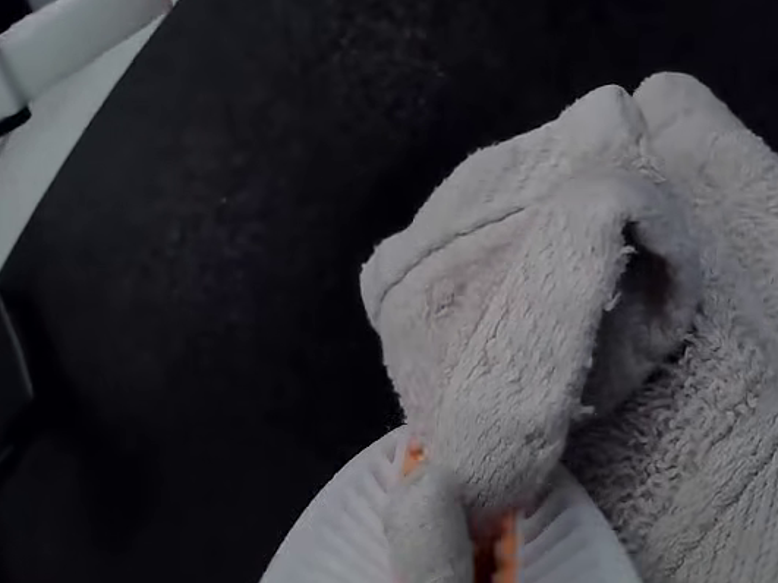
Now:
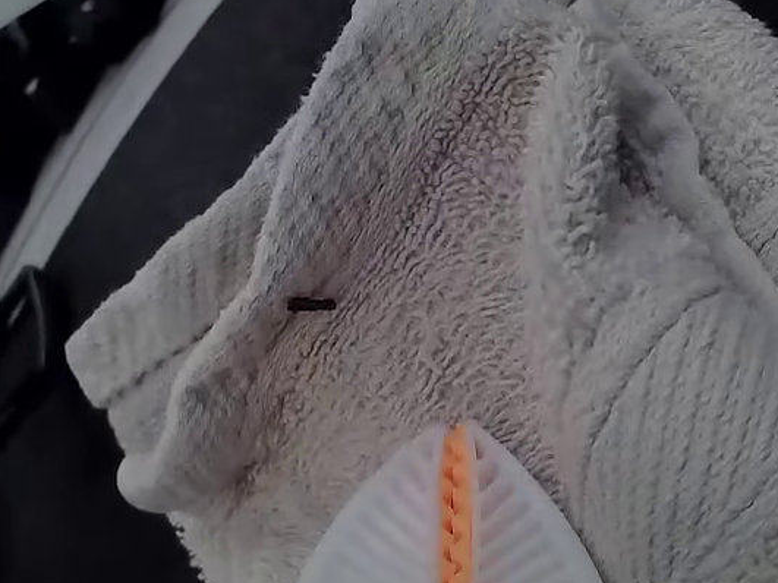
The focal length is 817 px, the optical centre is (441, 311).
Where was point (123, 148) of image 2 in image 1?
[73, 159]
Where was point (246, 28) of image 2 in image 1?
[208, 47]
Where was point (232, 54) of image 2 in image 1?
[196, 75]
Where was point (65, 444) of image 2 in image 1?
[64, 473]
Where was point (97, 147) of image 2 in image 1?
[32, 147]
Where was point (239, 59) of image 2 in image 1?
[207, 82]
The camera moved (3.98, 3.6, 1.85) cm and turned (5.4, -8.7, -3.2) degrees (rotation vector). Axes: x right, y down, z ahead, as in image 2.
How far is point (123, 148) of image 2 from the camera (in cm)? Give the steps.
Match in image 1: (73, 159)
Lens distortion: too large to triangulate
Estimated depth ~ 40.8 cm
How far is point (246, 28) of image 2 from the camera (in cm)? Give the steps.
Match in image 1: (208, 47)
Lens distortion: too large to triangulate
Estimated depth ~ 32.4 cm
